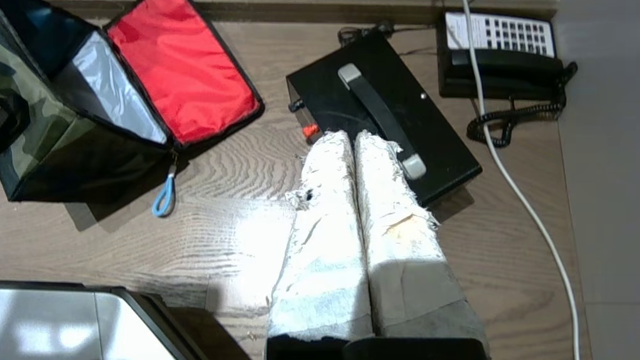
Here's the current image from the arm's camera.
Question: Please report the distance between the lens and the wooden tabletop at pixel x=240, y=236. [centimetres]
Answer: 67.1 centimetres

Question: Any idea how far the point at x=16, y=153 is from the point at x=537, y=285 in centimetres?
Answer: 77.8 centimetres

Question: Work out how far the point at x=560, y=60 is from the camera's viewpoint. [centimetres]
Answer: 68.1 centimetres

